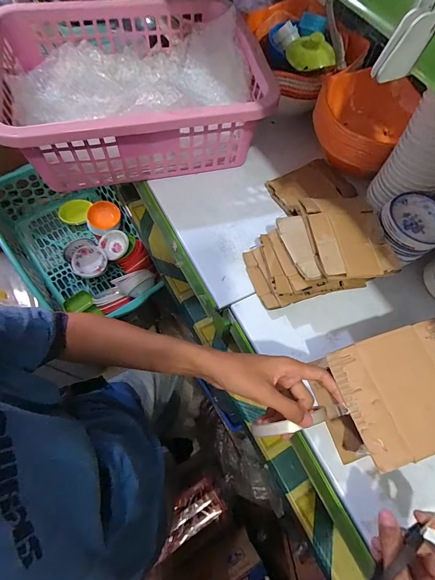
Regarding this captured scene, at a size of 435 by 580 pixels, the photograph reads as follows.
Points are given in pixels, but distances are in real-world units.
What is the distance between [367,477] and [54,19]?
84.9cm

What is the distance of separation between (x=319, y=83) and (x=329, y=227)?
0.299m

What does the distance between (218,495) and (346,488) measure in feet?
1.681

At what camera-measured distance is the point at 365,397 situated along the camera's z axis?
1.120ft

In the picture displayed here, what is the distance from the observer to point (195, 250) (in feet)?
1.644

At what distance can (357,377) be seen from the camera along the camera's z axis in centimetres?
35.0

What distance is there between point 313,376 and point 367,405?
0.063 meters

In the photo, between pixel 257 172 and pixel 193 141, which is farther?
pixel 257 172

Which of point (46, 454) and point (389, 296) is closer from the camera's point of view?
point (46, 454)

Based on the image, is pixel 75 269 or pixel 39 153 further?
pixel 75 269

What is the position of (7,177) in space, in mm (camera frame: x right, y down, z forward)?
(-518, -279, 765)

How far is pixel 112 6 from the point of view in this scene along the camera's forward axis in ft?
1.746

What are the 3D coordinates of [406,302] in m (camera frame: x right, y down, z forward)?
(0.310, 0.020, 0.507)

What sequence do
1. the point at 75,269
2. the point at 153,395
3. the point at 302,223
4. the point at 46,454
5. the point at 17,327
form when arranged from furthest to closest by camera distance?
the point at 75,269 > the point at 153,395 > the point at 302,223 > the point at 17,327 > the point at 46,454

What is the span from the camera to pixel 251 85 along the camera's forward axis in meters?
0.529

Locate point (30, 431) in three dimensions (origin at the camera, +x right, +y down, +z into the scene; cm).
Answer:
(-18.3, 13.9, 30.3)

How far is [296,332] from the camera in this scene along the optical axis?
0.454m

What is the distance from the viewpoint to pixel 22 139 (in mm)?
392

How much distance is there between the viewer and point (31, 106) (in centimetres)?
49.2

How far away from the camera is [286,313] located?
46.5 centimetres

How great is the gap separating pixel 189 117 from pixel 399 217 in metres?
0.333

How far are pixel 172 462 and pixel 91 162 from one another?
1.059m

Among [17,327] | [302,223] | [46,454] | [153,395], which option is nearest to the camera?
[46,454]
